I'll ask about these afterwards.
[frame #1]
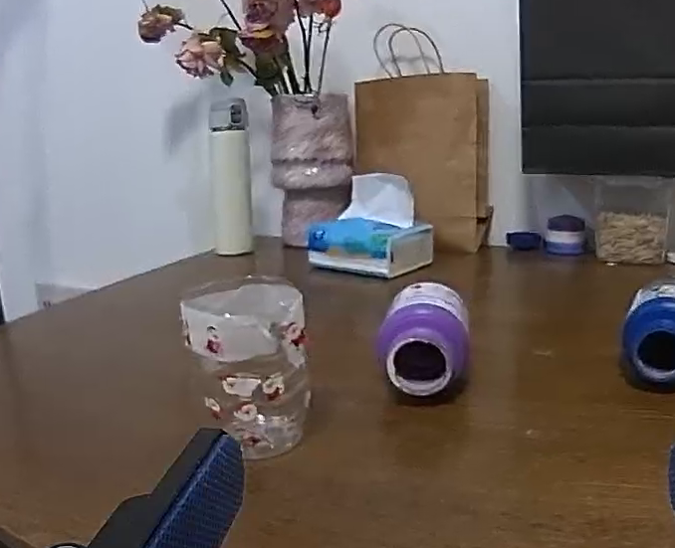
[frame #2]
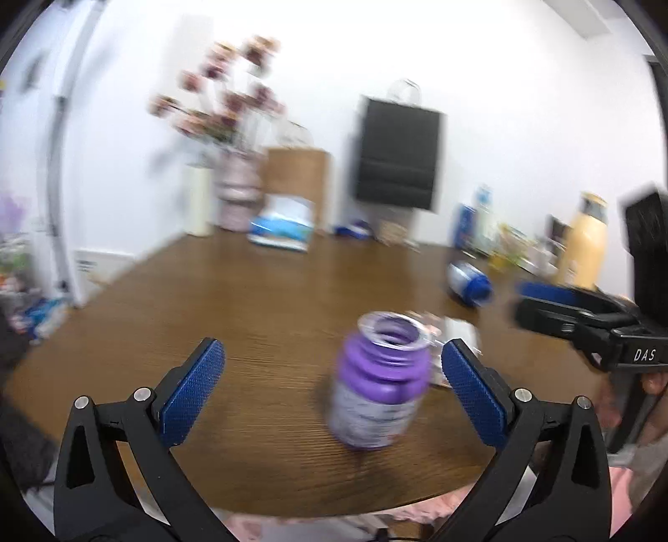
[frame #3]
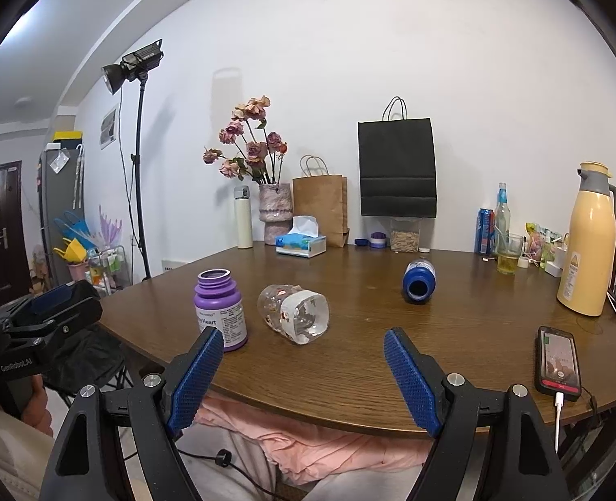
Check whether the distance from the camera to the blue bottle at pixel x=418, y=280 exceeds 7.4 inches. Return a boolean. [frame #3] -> true
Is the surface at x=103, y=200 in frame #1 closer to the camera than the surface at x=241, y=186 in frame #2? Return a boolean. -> false
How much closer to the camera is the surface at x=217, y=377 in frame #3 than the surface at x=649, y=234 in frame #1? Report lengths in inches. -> 19.2
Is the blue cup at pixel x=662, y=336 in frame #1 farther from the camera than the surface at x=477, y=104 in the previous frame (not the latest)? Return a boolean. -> false
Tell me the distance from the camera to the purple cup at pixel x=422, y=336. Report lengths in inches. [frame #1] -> 15.0
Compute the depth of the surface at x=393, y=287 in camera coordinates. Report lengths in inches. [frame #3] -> 19.6
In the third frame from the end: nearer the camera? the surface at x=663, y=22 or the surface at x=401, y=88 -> surface at x=663, y=22
